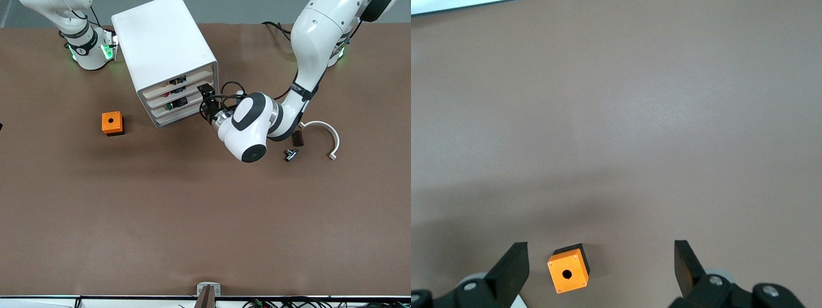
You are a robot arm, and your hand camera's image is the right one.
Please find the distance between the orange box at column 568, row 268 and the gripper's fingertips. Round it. 44 cm
